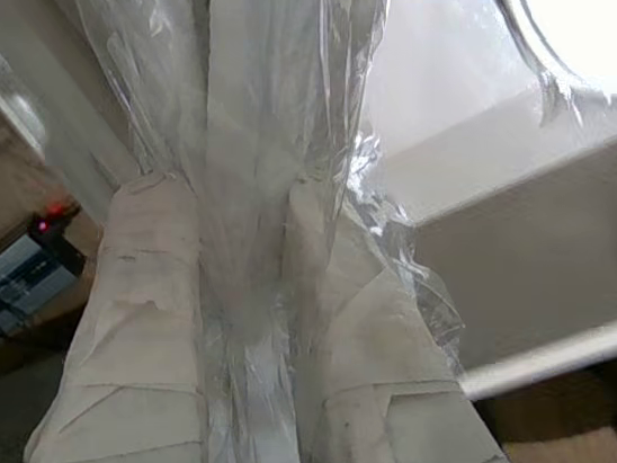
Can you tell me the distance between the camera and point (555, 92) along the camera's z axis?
462 millimetres

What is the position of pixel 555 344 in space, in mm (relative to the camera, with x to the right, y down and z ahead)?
(126, 59, 409)

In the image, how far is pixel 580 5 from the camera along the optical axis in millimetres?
403

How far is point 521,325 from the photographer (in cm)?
43.1

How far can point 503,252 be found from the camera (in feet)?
1.609

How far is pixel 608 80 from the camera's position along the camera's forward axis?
0.421 meters

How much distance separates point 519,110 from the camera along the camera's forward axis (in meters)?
0.471

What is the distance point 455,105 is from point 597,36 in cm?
8.8

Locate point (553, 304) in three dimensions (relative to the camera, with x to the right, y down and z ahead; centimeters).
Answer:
(13.3, 4.1, 43.3)

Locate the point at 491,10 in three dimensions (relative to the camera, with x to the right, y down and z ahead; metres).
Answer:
(0.102, -0.127, 0.440)

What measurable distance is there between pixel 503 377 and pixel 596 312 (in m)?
0.060

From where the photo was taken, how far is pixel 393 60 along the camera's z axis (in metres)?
0.454

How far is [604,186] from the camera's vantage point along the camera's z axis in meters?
0.491

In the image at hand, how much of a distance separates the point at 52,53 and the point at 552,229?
345mm

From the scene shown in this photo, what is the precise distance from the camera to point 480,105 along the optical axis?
1.543 ft
